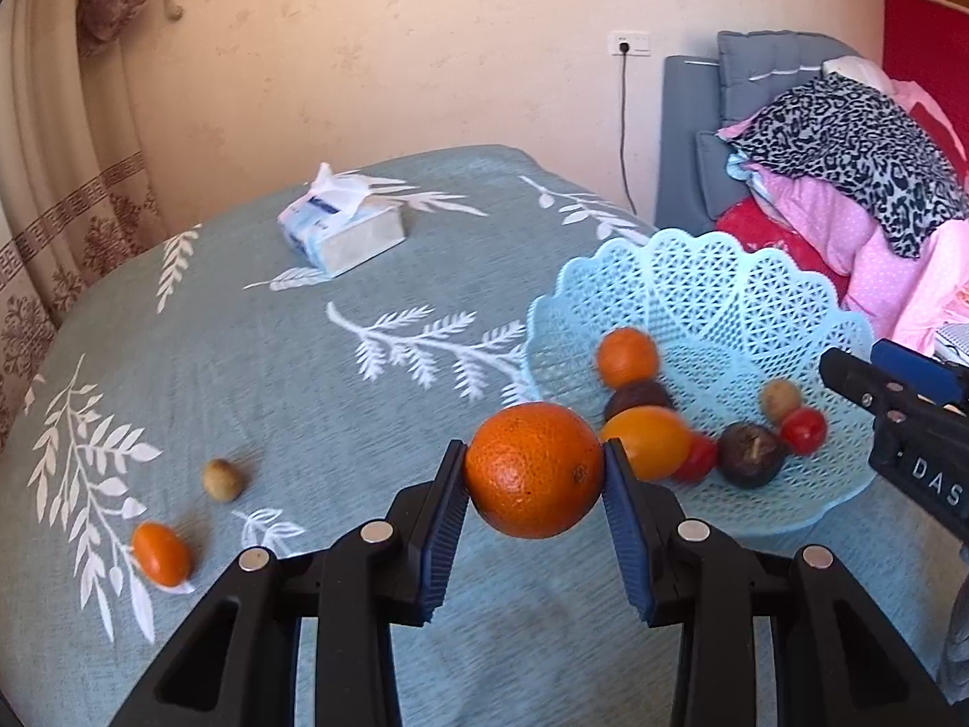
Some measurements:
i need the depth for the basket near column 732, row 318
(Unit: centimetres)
Approximately 28.0 cm
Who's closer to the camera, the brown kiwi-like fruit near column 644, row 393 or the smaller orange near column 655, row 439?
The smaller orange
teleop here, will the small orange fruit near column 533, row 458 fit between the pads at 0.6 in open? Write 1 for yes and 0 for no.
0
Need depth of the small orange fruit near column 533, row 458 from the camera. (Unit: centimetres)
Approximately 10.2 cm
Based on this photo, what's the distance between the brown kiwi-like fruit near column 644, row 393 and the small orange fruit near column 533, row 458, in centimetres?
Approximately 12.9 cm
